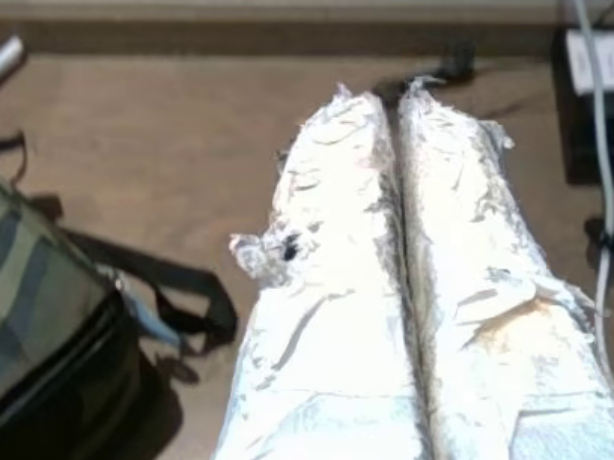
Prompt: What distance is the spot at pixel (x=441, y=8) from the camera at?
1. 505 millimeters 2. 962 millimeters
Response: 2

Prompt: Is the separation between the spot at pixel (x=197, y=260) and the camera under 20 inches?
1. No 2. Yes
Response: 1

